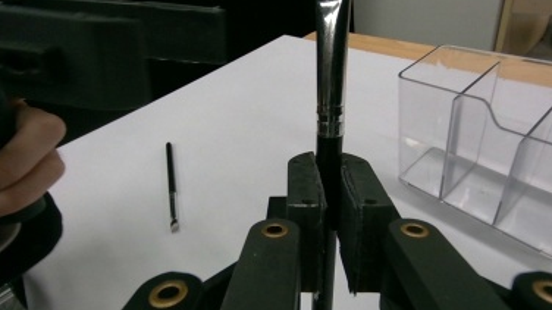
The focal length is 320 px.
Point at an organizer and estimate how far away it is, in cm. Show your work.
Position in the image: (505, 115)
Endpoints: (490, 223), (517, 58)
Apparent size = sqrt((517 - 490)^2 + (223 - 58)^2) = 167 px
Physical size: about 11.4 cm
Depth = focal length * physical size / apparent size = 320 * 11.4 / 167 = 21.8 cm
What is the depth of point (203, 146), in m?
0.383
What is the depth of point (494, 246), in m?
0.218
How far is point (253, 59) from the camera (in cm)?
56.1
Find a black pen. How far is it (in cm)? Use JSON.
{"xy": [168, 144], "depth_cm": 39.2}
